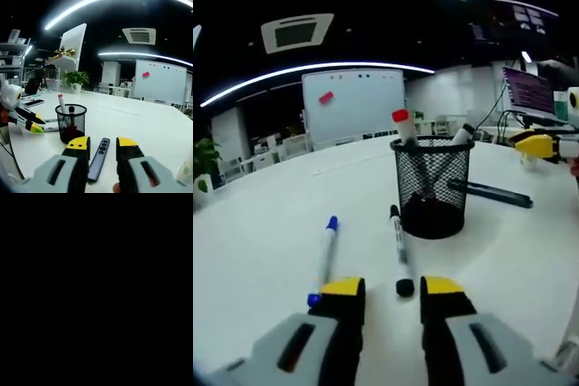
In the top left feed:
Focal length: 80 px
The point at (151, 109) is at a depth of six hundred three millimetres.
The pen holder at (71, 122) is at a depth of one hundred ninety millimetres.
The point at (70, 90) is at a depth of one thousand one hundred forty-four millimetres.
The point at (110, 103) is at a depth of seven hundred twenty-seven millimetres.
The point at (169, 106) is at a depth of seven hundred fifty-one millimetres.
